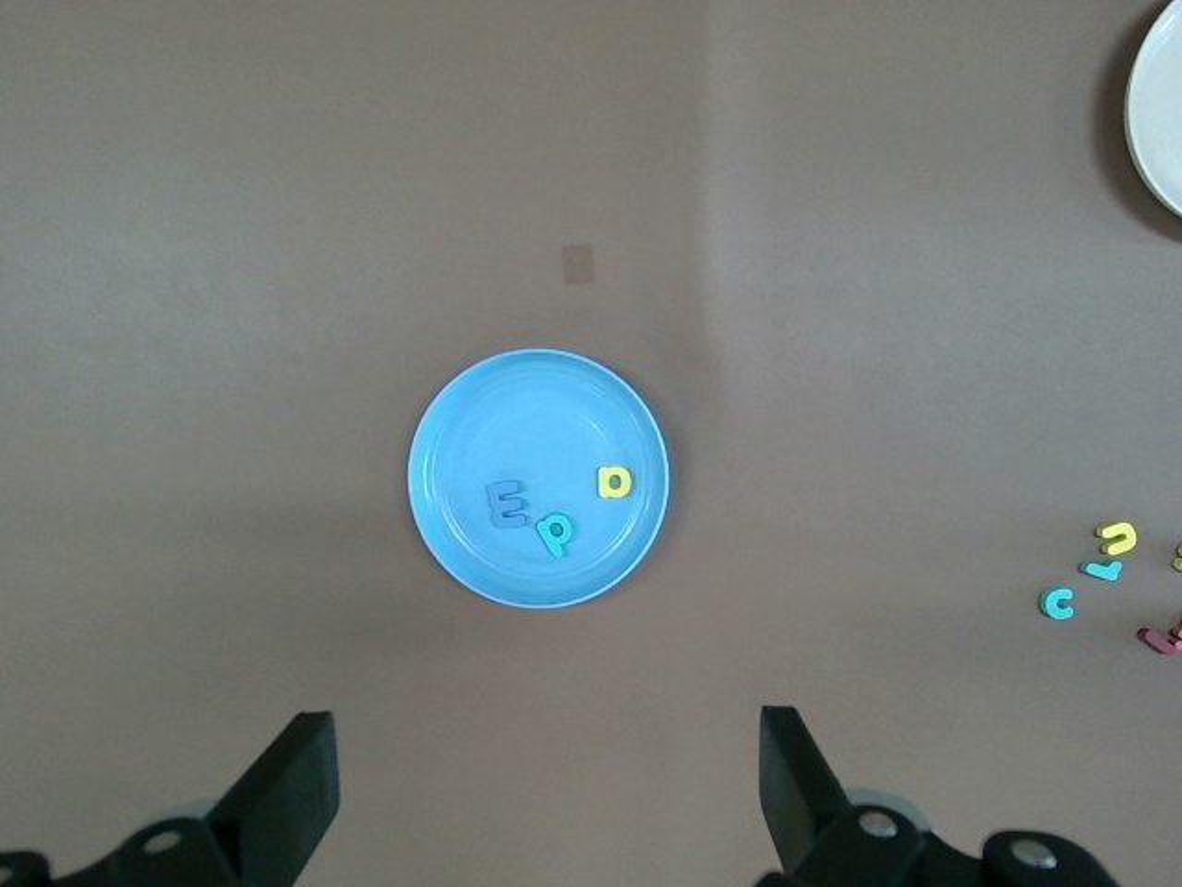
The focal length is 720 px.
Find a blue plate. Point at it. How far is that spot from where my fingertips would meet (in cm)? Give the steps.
Where the fingertips would meet: pixel (551, 722), depth ≈ 16.4 cm
Blue plate: pixel (540, 461), depth ≈ 55.7 cm
Ahead = object depth − fingertip depth = 55.7 − 16.4 = 39.3 cm
Right of the fingertips ≈ -3.4 cm
Down from the fingertips ≈ -5.5 cm
Straight-line distance = √(ahead² + right² + down²) = √(39.3² + (-3.4)² + (-5.5)²) = 39.8 cm
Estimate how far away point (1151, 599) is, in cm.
56.3
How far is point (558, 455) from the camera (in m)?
0.556
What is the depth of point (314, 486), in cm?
56.8
